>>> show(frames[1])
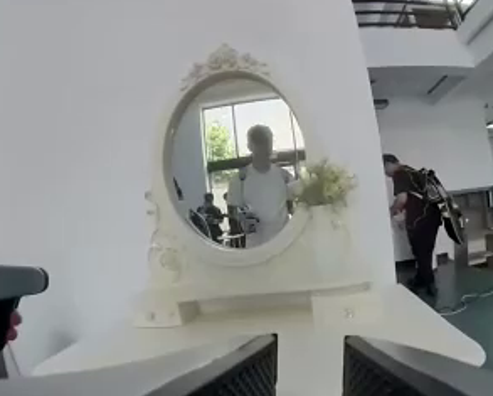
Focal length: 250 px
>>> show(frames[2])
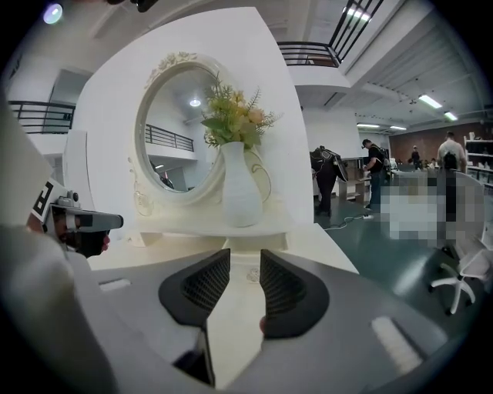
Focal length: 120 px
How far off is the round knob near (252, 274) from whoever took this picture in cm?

21.7

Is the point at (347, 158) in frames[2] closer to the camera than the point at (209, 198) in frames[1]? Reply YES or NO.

NO

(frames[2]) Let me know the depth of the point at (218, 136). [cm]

27.3

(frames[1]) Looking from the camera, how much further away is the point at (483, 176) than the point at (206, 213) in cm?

214.0

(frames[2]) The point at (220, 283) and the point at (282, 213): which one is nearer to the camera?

point at (220, 283)

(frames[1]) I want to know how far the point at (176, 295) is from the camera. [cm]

82.6

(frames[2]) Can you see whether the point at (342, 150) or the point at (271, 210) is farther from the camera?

point at (342, 150)

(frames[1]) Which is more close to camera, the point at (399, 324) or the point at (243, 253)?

point at (399, 324)

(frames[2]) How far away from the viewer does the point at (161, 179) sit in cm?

47.8

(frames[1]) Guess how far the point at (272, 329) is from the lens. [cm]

65.9

